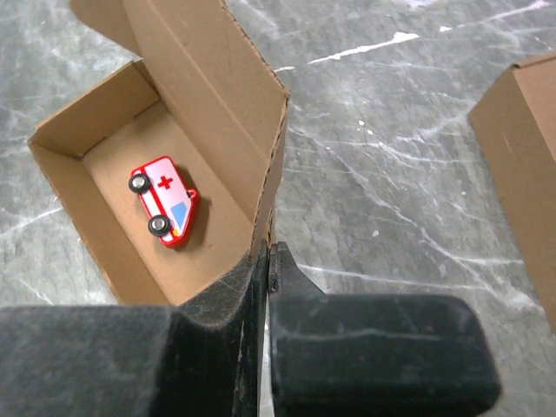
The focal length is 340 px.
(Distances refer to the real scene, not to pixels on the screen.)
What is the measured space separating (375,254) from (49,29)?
0.385 meters

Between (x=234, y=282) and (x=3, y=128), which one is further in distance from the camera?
(x=3, y=128)

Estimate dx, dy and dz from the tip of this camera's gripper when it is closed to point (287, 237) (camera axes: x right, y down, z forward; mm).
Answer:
(6, 8, 118)

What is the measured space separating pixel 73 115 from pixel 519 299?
0.358 m

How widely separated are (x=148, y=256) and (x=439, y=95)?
273 millimetres

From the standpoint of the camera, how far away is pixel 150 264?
270 millimetres

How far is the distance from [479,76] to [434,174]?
0.097 meters

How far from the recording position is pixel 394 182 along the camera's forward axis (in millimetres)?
270

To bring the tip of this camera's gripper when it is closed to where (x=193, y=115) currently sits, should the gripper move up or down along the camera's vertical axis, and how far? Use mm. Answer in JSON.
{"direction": "up", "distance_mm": 77}

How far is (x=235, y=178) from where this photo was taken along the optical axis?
227 mm

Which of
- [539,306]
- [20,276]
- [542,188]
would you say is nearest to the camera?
[542,188]

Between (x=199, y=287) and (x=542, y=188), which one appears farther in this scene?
(x=199, y=287)

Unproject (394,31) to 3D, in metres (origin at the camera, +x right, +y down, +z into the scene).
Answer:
(0.099, -0.156, 0.303)

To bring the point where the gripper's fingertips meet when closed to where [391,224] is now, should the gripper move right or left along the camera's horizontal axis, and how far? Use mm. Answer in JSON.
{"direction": "right", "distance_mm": 85}

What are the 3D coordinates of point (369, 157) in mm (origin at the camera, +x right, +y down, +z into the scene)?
(69, -39, 277)

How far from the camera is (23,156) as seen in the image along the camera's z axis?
30.9 centimetres

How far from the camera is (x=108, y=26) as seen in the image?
0.239m

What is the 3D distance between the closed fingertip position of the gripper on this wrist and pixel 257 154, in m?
0.042

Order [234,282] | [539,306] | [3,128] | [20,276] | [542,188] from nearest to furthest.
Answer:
[234,282] → [542,188] → [539,306] → [20,276] → [3,128]

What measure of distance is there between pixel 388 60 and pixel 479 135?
0.099 m

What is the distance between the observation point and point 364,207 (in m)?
0.267

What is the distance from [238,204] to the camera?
27.2 centimetres

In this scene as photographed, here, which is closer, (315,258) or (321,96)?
(315,258)

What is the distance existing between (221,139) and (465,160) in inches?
7.57

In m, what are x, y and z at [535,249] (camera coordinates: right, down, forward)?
(0.172, 0.030, 0.232)

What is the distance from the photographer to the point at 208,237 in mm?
271

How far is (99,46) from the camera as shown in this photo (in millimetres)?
331
